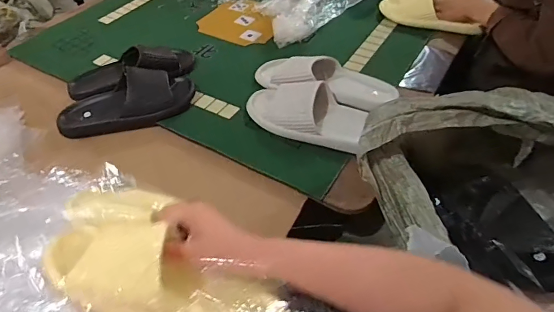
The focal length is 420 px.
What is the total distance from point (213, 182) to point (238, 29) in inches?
19.56

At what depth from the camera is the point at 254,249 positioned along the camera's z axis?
45.3 centimetres

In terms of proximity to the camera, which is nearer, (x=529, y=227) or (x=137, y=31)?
(x=529, y=227)

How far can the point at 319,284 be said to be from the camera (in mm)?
441

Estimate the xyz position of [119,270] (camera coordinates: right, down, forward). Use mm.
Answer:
(-150, 108, 396)

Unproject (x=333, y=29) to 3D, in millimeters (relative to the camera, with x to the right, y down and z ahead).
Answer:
(138, -321, 1060)

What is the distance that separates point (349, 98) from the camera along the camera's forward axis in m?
0.823

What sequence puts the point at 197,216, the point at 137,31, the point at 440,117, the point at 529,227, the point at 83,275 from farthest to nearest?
the point at 137,31
the point at 529,227
the point at 440,117
the point at 197,216
the point at 83,275

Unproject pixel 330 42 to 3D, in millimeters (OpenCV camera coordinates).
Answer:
(127, -277, 1021)

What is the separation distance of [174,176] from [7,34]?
0.706 m

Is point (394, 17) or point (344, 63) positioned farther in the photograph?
point (394, 17)

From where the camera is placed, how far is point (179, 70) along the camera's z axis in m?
0.876

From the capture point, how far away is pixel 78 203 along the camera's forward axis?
50.3 centimetres

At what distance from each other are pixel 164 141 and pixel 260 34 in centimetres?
41.5

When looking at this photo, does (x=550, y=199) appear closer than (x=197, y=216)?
No

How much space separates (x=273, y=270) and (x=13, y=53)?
94.3 centimetres

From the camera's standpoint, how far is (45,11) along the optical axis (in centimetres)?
231.6

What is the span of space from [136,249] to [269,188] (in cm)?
32.5

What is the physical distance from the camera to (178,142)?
2.558 feet

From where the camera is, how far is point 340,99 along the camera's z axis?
32.46 inches

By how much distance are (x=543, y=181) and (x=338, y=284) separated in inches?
19.49

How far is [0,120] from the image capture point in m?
0.804

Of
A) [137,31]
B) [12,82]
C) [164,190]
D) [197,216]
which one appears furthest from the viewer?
[137,31]
